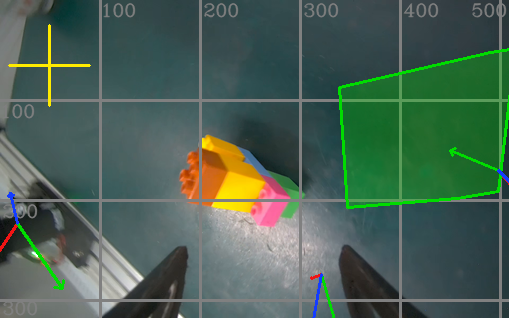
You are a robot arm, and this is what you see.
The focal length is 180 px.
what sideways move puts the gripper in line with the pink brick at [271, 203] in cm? 1.1 right
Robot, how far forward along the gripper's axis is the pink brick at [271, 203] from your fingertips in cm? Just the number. 5.7
